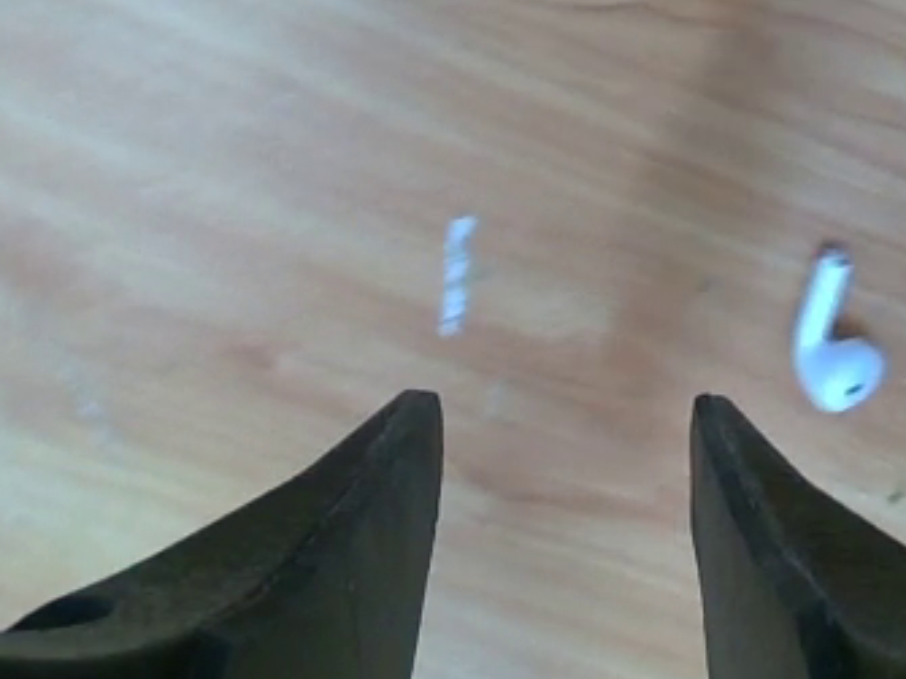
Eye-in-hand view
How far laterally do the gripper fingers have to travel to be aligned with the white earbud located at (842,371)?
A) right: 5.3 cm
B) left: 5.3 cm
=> A) right: 5.3 cm
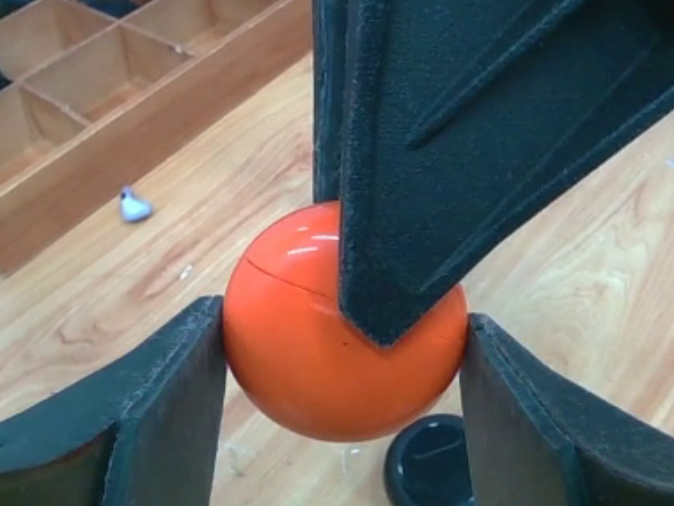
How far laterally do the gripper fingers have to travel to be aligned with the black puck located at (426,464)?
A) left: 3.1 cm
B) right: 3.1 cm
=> B) right: 3.1 cm
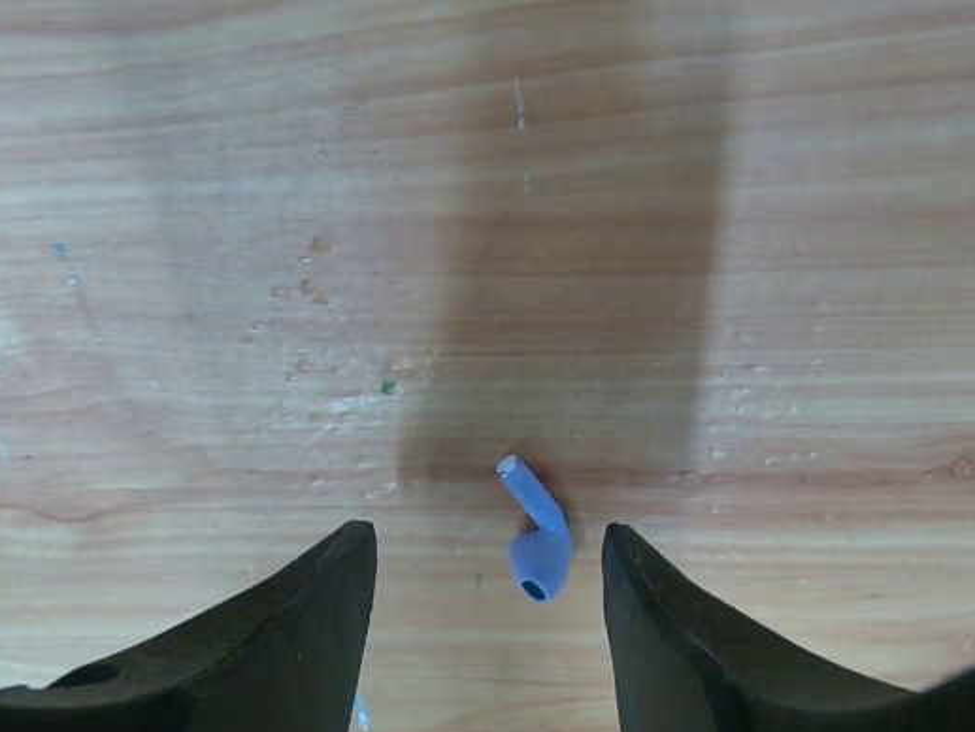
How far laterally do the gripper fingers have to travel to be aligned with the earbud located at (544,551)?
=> Right: 1.2 cm
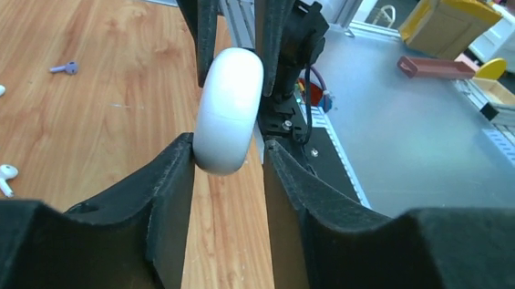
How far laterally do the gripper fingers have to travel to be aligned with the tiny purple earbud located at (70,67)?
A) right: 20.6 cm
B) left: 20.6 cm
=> B) left: 20.6 cm
